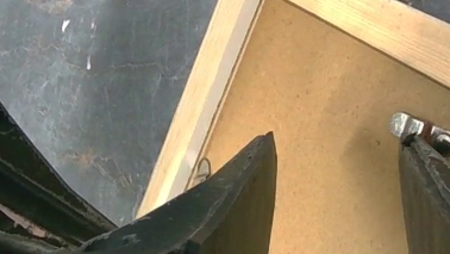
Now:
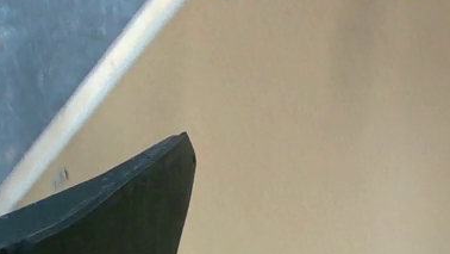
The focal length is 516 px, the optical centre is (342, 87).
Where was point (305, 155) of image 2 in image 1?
out of view
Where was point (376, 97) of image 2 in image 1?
out of view
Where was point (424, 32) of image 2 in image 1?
out of view
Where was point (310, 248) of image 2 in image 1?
out of view
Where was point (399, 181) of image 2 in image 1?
out of view
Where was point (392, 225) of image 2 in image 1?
out of view
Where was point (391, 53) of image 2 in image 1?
out of view
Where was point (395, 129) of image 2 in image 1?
out of view
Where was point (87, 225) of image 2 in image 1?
on the gripper
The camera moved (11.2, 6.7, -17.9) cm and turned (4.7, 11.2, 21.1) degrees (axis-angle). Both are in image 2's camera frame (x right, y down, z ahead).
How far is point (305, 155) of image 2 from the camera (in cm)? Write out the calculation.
In image 1: out of view, so can't triangulate
Depth by eye: about 29.9 cm
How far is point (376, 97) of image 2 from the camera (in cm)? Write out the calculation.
In image 1: out of view, so can't triangulate
Depth by eye: about 27.7 cm
